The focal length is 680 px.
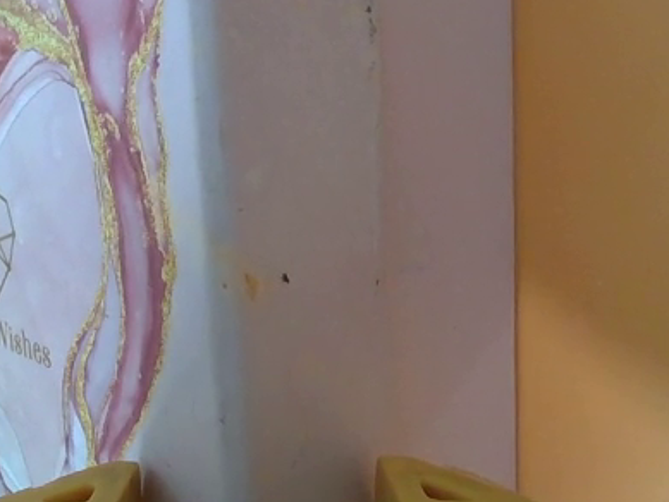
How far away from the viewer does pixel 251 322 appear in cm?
7.3

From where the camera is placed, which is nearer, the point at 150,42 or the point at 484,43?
the point at 150,42

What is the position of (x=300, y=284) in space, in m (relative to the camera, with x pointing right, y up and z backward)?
(-0.004, -0.004, -0.077)

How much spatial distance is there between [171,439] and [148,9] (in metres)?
0.05

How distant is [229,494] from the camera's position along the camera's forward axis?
0.07 meters

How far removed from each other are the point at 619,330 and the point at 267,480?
0.07 meters

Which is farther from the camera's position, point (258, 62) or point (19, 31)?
point (19, 31)

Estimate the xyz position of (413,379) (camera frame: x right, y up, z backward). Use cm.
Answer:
(1.1, -1.8, -9.8)

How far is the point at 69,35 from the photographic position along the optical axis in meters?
0.09

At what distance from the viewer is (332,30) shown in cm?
7.9

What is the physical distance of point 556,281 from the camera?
0.400 ft

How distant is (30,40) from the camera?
0.10 meters

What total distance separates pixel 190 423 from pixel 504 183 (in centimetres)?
6.3

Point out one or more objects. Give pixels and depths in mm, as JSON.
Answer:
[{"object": "paper", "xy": [45, 183], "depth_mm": 100}, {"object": "gift box", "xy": [260, 181], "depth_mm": 73}]

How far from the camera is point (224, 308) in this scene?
7.2cm

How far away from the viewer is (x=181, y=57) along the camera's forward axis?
72 mm

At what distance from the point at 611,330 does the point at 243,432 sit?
0.07 m
